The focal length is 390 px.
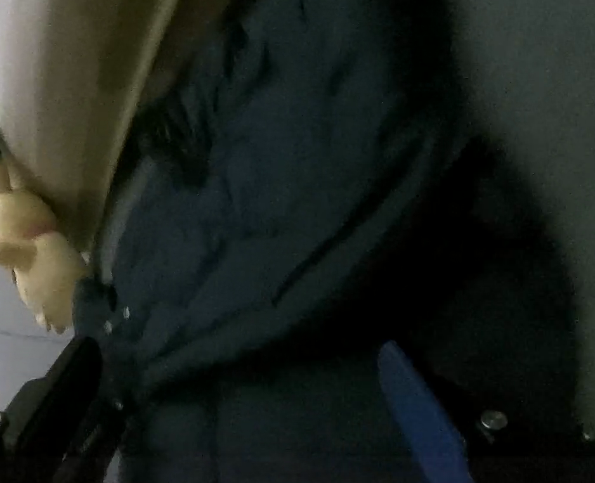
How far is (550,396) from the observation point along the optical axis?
11.6 centimetres

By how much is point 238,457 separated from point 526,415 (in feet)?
0.596

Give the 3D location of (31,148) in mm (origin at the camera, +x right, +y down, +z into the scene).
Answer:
(-450, -159, 552)

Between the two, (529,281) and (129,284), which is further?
(129,284)

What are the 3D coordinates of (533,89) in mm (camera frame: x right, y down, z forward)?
(111, -66, 148)

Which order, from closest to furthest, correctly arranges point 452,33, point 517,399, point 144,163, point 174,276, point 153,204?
point 517,399
point 452,33
point 174,276
point 153,204
point 144,163

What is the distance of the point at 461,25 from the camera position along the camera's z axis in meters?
0.185

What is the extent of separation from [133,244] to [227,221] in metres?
0.233

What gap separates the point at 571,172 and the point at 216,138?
29.4 cm

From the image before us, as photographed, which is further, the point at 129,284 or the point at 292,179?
the point at 129,284

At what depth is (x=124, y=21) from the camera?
397mm

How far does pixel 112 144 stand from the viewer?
56.3 cm

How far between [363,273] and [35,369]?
1452mm

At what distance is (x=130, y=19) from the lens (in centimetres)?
39.7

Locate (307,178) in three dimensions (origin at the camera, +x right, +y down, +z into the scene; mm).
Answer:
(6, -36, 225)

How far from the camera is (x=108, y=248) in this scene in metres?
0.630

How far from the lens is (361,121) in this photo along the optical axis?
19.6cm

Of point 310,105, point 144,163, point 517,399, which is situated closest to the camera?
point 517,399

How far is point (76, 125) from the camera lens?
0.520 m

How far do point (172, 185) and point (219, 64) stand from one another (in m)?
0.139

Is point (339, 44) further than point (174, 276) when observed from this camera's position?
No

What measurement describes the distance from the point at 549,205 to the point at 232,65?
0.967 ft

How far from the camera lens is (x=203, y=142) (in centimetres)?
36.5
